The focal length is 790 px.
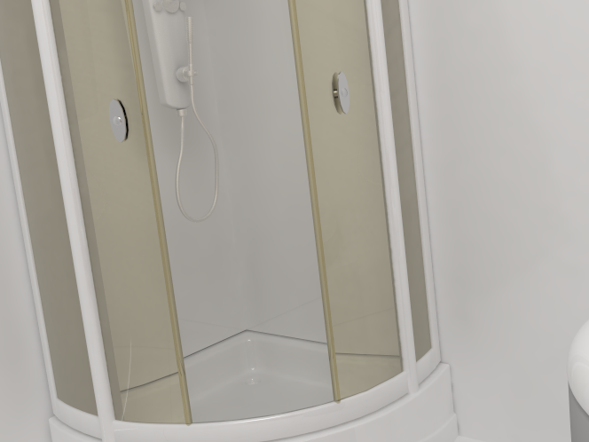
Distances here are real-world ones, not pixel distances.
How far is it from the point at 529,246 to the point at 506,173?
8.4 inches

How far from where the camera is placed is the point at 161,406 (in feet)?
6.91

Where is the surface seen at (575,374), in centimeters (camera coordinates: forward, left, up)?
(136, -48, -26)

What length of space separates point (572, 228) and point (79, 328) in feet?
4.52

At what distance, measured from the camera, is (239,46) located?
2.77 meters

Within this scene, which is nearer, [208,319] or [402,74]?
[402,74]

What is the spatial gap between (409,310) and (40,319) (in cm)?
109

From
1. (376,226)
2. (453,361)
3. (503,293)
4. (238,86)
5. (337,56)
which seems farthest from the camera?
(238,86)

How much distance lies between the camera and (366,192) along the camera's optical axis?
2.14 m

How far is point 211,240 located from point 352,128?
3.25ft

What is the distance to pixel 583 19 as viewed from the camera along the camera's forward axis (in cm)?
200

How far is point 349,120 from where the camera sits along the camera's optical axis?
2.08 meters

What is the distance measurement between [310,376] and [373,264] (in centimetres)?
79

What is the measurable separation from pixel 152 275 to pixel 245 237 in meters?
0.94

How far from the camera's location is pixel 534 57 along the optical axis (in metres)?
2.11

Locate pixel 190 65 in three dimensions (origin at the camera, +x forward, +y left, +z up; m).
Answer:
(2.47, 0.33, 0.49)

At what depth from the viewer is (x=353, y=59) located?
2080mm

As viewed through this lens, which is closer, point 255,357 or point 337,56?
point 337,56

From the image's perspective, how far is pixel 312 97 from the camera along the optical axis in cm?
200

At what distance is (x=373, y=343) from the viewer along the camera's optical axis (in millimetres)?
2190

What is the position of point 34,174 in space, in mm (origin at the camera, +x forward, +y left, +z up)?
(2181, 728, 130)

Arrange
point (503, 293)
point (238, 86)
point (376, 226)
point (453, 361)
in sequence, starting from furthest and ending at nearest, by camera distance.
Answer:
point (238, 86) > point (453, 361) > point (503, 293) > point (376, 226)

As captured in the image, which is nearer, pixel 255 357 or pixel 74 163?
pixel 74 163
